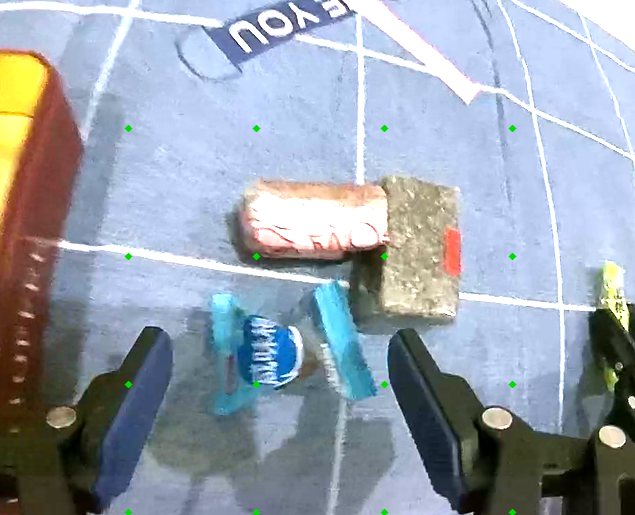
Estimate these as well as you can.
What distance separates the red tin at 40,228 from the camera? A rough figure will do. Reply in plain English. Close to 12 centimetres.
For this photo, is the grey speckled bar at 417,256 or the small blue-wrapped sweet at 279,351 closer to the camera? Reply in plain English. Going with the small blue-wrapped sweet.
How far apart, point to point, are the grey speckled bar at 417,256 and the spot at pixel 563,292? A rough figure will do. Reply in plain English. Around 11 centimetres, point to point.
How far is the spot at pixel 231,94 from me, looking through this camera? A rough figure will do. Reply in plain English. Approximately 18 centimetres.
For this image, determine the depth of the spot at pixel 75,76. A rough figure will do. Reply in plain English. That's 16 centimetres.
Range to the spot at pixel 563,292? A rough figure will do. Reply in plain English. It's about 21 centimetres away.
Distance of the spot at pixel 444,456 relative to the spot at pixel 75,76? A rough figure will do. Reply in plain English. About 20 centimetres.
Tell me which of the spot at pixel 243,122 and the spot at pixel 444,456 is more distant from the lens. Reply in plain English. The more distant is the spot at pixel 243,122.
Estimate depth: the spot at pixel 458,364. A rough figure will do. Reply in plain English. 18 centimetres from the camera.
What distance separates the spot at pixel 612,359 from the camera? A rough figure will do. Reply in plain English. Approximately 18 centimetres.
